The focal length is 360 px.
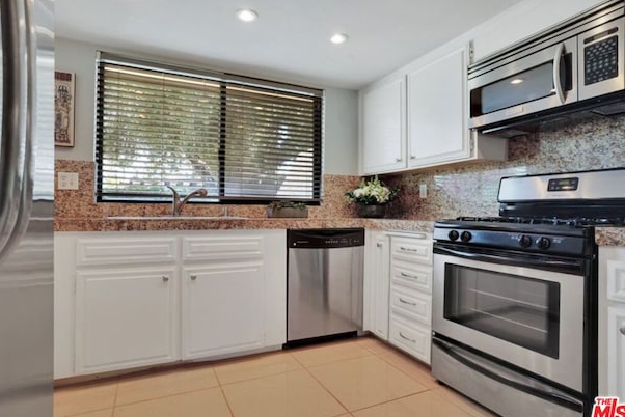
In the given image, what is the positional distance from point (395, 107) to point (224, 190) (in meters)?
1.47

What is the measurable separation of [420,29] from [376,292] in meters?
1.72

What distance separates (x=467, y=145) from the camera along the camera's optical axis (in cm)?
216

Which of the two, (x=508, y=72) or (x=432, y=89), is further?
(x=432, y=89)

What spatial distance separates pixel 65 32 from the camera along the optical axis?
223cm

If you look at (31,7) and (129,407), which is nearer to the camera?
(31,7)

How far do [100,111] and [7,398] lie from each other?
2.26 meters

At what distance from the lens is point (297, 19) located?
6.75 feet

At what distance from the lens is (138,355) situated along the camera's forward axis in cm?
196

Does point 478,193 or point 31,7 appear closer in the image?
point 31,7

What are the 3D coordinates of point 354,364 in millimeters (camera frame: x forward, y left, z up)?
(2185, -257, -959)

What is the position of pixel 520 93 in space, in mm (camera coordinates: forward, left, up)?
(1856, -1074, 592)

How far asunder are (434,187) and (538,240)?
4.34 feet

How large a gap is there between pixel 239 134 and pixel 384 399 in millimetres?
2105

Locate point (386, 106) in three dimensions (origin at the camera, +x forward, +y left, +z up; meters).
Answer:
(2.86, -0.59, 0.81)

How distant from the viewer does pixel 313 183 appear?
314 cm

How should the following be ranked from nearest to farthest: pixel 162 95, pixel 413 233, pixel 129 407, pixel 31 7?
pixel 31 7 → pixel 129 407 → pixel 413 233 → pixel 162 95

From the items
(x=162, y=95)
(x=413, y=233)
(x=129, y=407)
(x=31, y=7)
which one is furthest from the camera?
(x=162, y=95)

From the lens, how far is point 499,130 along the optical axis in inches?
80.0

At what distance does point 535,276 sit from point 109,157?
2593mm

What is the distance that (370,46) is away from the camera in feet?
7.84

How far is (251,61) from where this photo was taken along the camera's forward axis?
2651mm

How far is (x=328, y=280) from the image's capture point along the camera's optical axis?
2.46 meters
